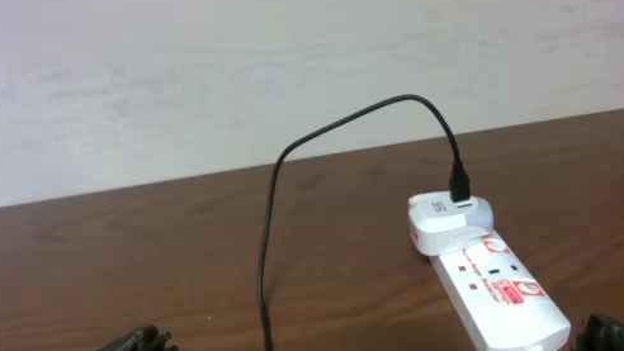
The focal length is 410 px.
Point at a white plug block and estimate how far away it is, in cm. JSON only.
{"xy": [511, 317], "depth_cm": 28.1}
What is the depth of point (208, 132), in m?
0.580
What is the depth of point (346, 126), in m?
0.611
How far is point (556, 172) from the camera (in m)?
0.504
